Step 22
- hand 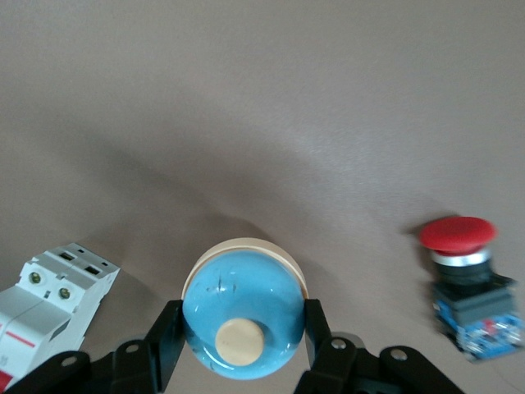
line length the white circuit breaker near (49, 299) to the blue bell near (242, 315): 4.4 inches.
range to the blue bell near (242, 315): 5.1 inches.
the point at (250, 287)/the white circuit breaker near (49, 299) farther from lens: The white circuit breaker near (49, 299).
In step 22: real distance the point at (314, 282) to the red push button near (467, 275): 3.4 inches.
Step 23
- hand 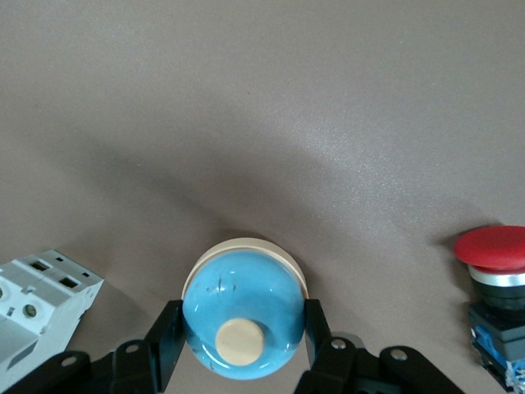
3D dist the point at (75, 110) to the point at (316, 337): 6.6 inches.
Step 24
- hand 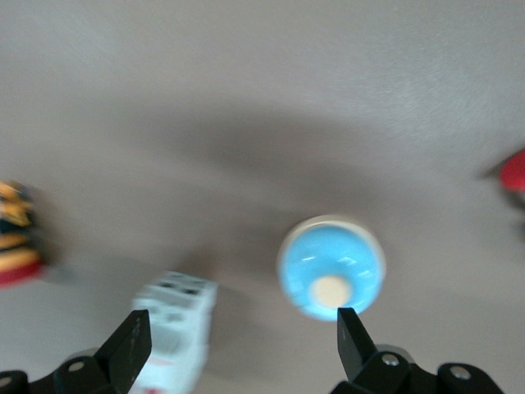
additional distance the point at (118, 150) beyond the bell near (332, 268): 1.8 inches.
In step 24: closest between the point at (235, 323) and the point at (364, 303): The point at (364, 303).
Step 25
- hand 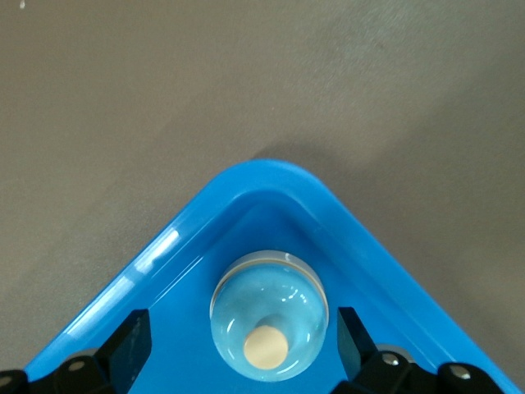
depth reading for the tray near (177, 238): 5.8 inches.
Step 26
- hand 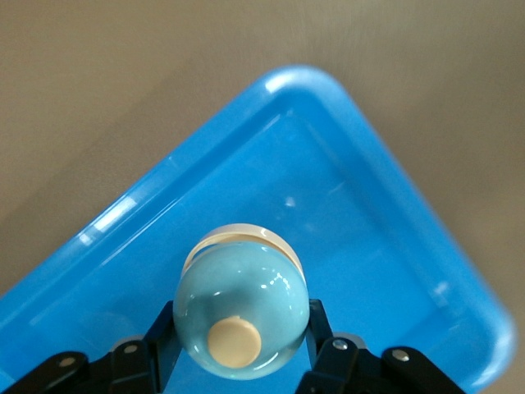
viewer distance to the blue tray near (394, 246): 9.1 inches.
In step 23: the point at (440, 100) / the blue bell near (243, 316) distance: 5.6 inches.
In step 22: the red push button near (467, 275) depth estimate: 6.8 inches.
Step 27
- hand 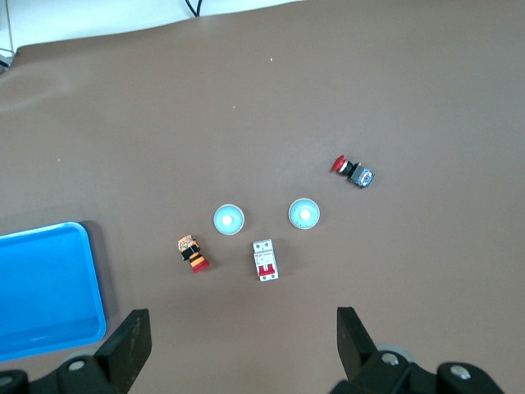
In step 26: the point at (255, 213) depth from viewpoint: 8.7 inches.
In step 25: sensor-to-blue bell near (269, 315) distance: 5.7 inches.
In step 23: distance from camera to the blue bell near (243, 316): 5.1 inches.
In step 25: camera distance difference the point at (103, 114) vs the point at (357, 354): 2.3 inches.
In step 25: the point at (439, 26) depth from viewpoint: 6.3 inches.
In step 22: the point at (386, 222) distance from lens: 7.8 inches.
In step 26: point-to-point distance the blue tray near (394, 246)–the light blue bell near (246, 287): 6.0 inches.
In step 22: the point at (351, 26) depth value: 7.3 inches.
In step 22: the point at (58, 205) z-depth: 8.0 inches.
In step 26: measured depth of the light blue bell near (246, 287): 4.6 inches.
